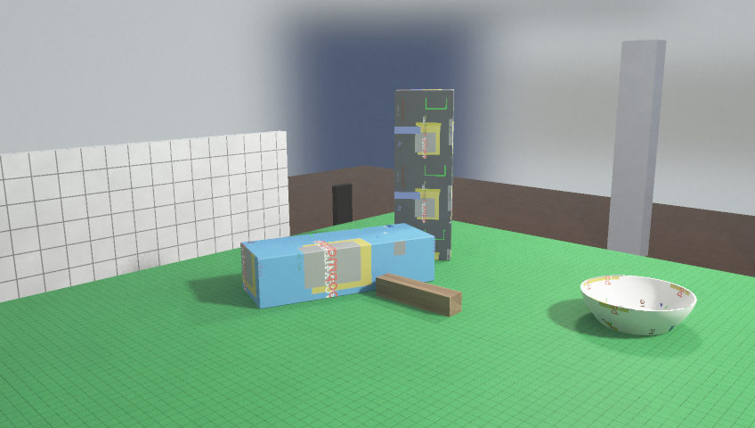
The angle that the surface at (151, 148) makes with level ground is 90 deg.
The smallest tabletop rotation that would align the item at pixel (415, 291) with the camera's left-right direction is 42 deg.
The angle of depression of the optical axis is 12 deg.
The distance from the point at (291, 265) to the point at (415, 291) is 120 millimeters.
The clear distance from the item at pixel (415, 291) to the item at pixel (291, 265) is 6 millimeters.
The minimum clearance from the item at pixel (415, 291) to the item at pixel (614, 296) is 105 millimeters.
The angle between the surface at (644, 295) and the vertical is 33 deg.
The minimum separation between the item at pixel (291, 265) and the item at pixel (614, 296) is 156 millimeters.
